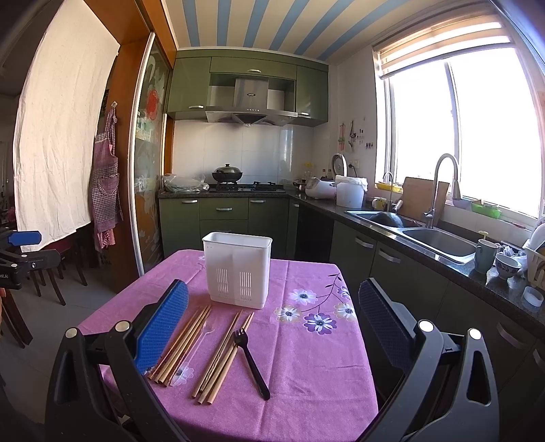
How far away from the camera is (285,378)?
0.269 m

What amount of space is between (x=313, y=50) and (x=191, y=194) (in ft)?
6.622

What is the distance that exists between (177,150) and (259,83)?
121.3 centimetres

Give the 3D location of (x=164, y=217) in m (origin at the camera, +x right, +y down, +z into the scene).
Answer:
(-1.023, -0.065, 1.847)

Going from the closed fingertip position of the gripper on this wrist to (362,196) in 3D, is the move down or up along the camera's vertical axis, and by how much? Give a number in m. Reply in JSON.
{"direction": "up", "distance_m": 0.238}

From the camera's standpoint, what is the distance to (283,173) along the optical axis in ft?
8.374

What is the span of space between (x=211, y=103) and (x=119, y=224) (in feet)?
5.665

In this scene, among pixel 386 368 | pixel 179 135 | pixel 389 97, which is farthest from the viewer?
pixel 179 135

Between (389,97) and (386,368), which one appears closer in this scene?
(386,368)

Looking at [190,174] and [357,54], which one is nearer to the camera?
[357,54]

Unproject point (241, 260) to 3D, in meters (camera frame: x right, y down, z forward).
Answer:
(-0.060, 0.074, 0.422)

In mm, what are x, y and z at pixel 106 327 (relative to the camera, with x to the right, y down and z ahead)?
(-351, 220, 305)

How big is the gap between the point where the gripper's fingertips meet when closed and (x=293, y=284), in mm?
463

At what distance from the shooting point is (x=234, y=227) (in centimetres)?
202.9

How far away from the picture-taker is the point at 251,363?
0.291 meters

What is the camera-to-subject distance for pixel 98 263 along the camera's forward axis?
5.829 ft

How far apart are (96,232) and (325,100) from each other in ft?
8.360

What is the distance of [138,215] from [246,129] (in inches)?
62.90

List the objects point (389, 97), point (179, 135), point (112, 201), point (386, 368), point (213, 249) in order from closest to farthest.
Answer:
1. point (213, 249)
2. point (386, 368)
3. point (112, 201)
4. point (389, 97)
5. point (179, 135)

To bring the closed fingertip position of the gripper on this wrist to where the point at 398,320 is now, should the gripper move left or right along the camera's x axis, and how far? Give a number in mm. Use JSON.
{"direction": "right", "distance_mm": 53}

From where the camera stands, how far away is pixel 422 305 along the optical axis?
21.79 inches

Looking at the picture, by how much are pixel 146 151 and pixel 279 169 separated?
1.561 m

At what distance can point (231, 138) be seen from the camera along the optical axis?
91.10 inches

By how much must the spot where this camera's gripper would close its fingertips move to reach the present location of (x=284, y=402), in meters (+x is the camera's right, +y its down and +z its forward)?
(0.019, 0.223, 0.093)

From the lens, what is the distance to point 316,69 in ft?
6.231

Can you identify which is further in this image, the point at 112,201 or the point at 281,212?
the point at 281,212

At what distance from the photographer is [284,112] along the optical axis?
74.78 inches
